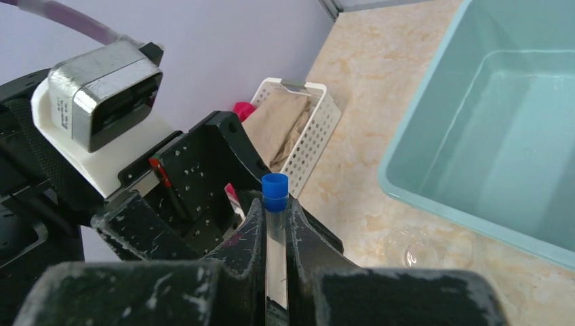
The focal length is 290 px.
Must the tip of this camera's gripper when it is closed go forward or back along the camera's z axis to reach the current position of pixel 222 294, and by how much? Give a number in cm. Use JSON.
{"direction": "back", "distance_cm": 11.3}

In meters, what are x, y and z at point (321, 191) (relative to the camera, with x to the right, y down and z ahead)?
(0.066, 0.052, 0.572)

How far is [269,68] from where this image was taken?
71.6 cm

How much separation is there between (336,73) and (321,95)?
126 millimetres

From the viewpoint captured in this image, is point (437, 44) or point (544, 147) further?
point (437, 44)

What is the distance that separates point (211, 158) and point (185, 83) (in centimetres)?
46.1

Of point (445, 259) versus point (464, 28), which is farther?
point (445, 259)

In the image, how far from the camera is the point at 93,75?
0.125 meters

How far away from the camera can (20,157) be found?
17.8cm

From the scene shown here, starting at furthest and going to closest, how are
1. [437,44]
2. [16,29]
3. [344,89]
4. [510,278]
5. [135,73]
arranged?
1. [344,89]
2. [437,44]
3. [16,29]
4. [510,278]
5. [135,73]

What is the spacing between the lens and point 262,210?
123 millimetres

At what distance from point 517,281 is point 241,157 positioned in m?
0.369

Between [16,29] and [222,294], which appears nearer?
[222,294]

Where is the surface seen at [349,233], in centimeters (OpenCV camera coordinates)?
(10.5, 11.8, 50.1)

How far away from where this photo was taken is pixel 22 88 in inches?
6.69

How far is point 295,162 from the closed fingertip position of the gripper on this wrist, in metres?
0.413

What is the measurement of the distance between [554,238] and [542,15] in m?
0.262

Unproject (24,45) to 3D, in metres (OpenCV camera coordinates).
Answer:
(-0.390, -0.176, 0.429)

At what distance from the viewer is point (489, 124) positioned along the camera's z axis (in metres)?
0.430

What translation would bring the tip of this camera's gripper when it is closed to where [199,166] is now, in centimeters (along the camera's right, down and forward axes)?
(-5.2, -1.9, 3.8)

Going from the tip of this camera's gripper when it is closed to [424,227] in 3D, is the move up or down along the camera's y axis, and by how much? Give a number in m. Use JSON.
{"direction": "down", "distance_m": 0.073}

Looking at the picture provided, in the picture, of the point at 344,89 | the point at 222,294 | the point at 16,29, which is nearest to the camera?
the point at 222,294

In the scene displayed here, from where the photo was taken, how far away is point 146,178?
163 mm

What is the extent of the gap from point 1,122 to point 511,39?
54.0 cm

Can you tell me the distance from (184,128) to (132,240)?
0.523 meters

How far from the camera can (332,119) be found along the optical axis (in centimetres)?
59.7

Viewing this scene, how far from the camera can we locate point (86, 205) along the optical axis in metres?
0.194
